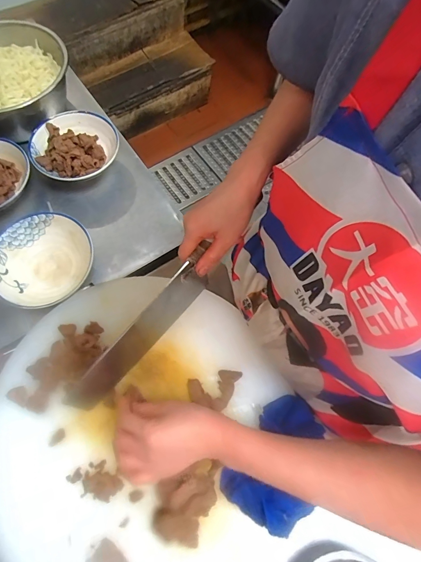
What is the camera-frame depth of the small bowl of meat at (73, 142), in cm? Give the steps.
Edge pixels: (28, 146), (119, 146)
Physical size across the line of sight ≈ 17.9 cm
Size in pixels = 119 − 28 = 91 px
Focal length ≈ 330 px
Depth = focal length × physical size ÷ size in pixels = 330 × 17.9 ÷ 91 = 64.9 cm
